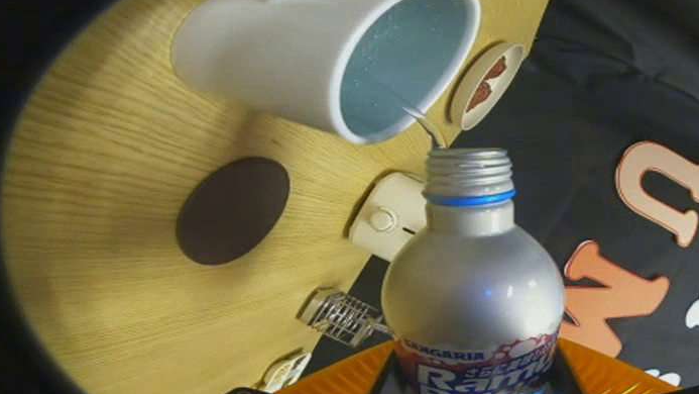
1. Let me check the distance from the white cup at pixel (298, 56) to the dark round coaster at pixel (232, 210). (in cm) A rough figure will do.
17 cm
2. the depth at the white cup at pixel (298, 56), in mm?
86 mm
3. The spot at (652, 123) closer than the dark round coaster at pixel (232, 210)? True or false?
false
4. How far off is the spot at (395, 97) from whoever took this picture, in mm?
148 mm
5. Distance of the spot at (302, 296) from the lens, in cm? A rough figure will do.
45 cm
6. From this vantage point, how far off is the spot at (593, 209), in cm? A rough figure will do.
60 cm
